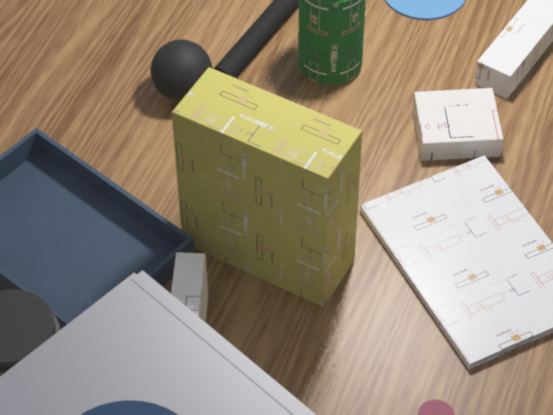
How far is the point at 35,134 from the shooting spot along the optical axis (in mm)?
1606

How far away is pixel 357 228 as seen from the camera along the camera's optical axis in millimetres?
1563

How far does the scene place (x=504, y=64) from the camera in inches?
65.19

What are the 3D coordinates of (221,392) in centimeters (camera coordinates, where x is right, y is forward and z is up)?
(-4.2, 118.2, -14.2)

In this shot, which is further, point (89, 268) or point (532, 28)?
point (532, 28)

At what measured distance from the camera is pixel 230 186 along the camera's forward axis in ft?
4.713

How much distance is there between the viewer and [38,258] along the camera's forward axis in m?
1.536

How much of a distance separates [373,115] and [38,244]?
38.6 cm

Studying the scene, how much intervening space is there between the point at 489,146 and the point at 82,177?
0.424 meters

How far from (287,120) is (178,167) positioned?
0.420 feet

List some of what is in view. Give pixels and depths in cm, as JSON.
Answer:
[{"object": "book", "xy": [470, 258], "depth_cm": 152.7}]

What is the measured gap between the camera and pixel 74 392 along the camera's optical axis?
1182 millimetres

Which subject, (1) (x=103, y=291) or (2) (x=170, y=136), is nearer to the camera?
(1) (x=103, y=291)

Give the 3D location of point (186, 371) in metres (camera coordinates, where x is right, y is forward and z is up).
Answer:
(-0.070, 1.194, -0.127)

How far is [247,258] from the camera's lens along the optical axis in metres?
1.509

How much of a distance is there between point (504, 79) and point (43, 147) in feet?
1.624

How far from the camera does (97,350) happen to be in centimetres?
120.7

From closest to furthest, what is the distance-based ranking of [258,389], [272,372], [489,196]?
[258,389] < [272,372] < [489,196]
